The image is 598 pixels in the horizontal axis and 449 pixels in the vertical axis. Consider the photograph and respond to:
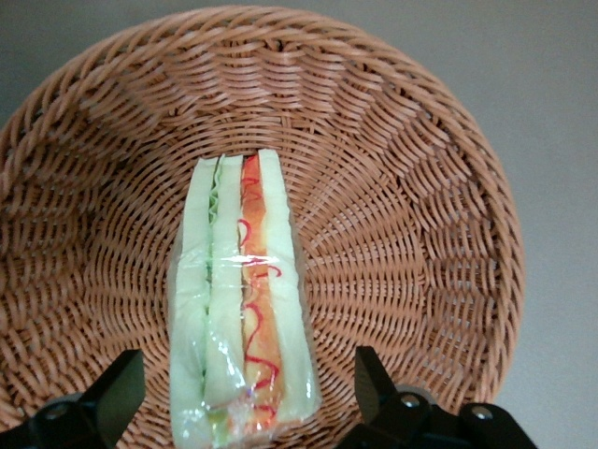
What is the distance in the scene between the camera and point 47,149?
17.9 centimetres

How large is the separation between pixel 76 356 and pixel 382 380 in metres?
0.19

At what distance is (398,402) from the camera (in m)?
0.10

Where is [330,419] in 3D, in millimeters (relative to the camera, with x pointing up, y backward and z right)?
(-128, -242, 19)

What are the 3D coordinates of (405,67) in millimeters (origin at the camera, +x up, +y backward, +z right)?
(80, -179, 51)

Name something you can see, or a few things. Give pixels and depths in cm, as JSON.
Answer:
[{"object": "sandwich", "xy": [240, 308], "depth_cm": 14.5}]

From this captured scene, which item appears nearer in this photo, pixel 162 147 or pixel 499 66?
pixel 162 147

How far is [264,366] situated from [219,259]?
0.05 m

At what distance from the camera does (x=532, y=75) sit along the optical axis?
0.24m

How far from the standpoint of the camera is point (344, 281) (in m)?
0.23

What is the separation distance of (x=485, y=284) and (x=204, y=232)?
15.7 cm

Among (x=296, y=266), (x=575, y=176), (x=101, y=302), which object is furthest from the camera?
(x=575, y=176)

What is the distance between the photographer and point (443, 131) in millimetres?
189

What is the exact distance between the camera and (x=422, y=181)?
0.21m

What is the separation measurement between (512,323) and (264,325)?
0.14 m

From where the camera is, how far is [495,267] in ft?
0.67

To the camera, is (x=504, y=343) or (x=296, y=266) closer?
(x=296, y=266)

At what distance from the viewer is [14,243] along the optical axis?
0.18 m
